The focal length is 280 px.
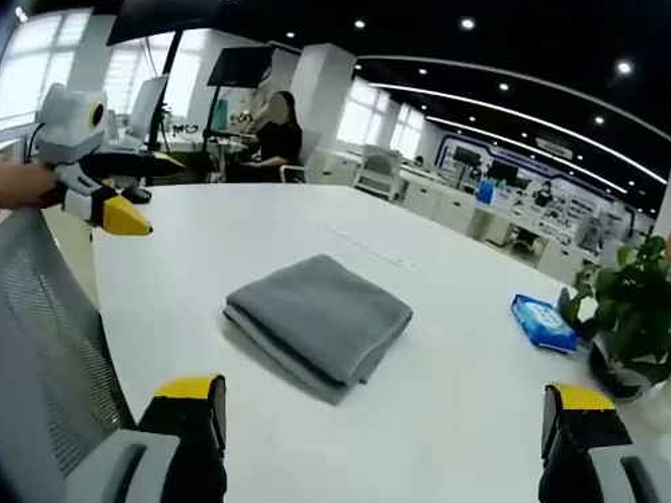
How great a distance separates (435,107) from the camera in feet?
17.171

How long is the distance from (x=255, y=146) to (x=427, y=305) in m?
2.119

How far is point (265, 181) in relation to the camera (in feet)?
7.255

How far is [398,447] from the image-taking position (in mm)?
213

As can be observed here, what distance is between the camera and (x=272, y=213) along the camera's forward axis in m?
0.762

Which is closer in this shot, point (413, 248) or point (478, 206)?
point (413, 248)

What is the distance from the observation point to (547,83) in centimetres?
249.6

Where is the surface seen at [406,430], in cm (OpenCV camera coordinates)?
(6.3, 17.8, 23.3)

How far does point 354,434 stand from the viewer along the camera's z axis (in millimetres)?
223

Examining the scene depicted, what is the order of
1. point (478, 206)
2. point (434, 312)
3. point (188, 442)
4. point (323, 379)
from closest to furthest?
point (188, 442), point (323, 379), point (434, 312), point (478, 206)

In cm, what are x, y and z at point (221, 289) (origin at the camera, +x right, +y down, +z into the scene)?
(-16.8, 5.5, 38.8)

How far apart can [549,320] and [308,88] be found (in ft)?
13.488

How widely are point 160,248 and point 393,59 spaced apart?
4735 mm

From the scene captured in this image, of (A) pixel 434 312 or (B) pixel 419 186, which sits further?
(B) pixel 419 186

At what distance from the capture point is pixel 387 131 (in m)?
5.680

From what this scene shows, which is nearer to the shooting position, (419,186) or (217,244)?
(217,244)

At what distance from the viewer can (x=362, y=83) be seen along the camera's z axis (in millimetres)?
4890

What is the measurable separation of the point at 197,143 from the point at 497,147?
575.4 centimetres

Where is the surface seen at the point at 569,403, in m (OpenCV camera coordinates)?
(0.088, 0.061, 0.069)

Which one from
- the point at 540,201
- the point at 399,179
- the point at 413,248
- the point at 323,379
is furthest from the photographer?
the point at 540,201

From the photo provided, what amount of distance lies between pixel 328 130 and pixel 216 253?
4.146m

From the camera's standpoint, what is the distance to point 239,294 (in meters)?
0.336

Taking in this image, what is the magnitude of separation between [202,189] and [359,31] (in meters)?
3.777
